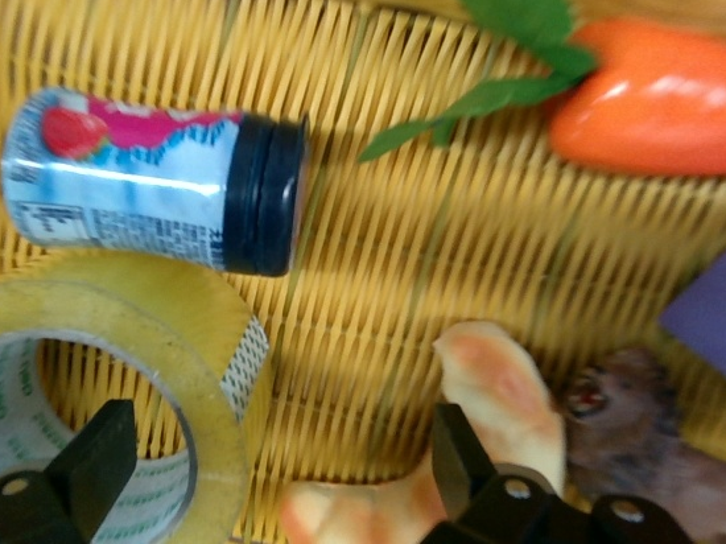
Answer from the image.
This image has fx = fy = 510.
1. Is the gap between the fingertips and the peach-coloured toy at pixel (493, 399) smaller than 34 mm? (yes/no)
no
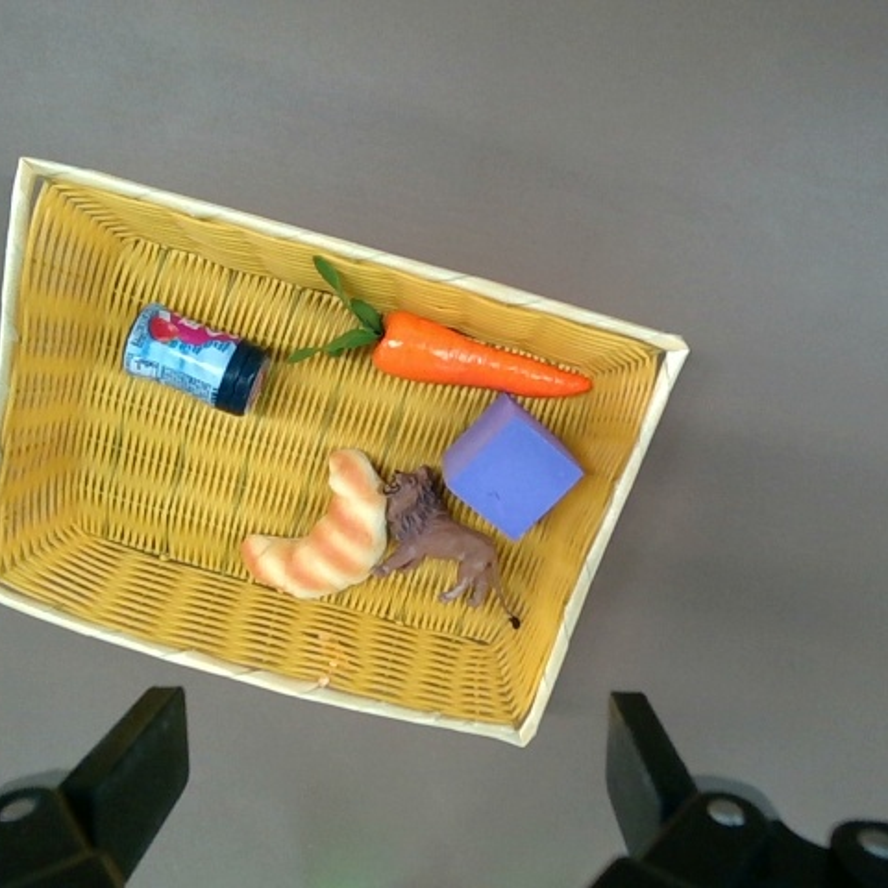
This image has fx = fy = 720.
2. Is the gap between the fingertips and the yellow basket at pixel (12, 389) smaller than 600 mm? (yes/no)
yes
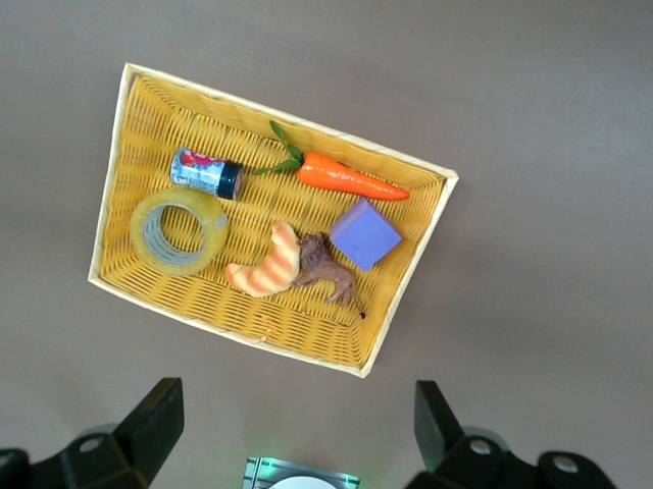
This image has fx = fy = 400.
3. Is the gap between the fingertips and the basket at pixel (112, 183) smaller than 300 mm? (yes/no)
no
